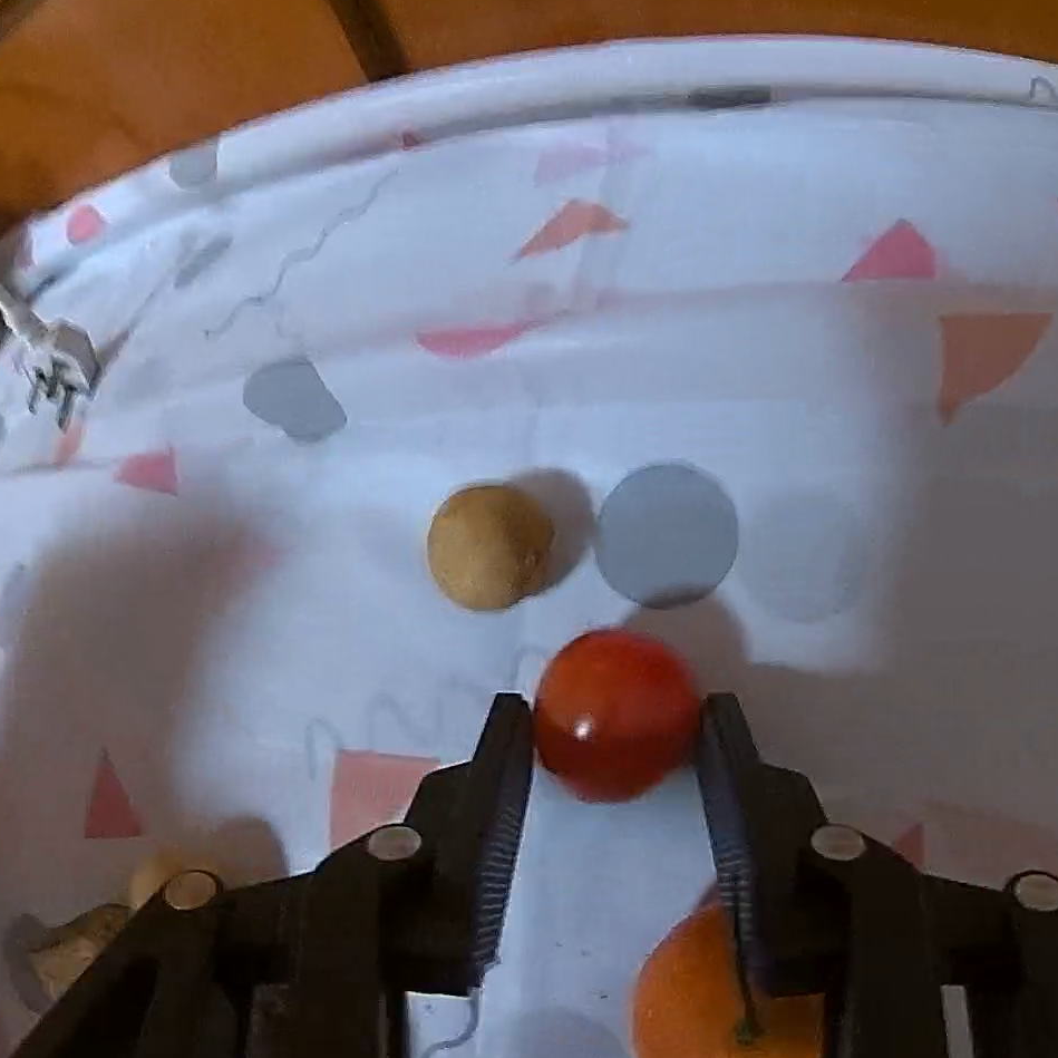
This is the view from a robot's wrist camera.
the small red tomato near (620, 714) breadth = 2.8 centimetres
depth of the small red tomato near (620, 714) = 10.9 centimetres
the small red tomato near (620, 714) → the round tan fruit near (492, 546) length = 4.2 centimetres
